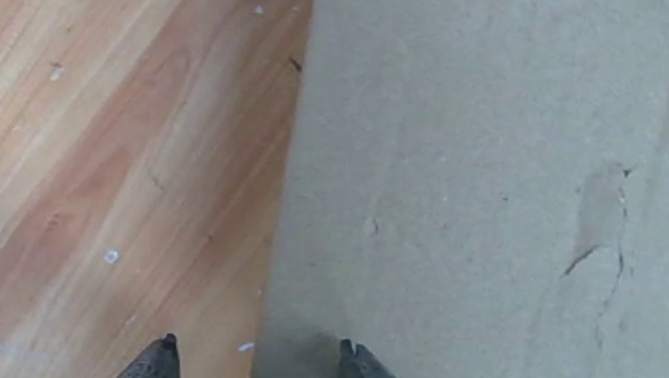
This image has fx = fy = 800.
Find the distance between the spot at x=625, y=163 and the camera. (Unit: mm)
156 mm
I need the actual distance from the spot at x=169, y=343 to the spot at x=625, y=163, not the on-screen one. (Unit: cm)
9.1 cm
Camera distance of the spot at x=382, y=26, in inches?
6.1 in
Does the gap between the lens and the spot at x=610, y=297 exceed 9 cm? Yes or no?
yes
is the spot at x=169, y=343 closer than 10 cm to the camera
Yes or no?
no
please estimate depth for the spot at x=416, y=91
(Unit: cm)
15.5 cm
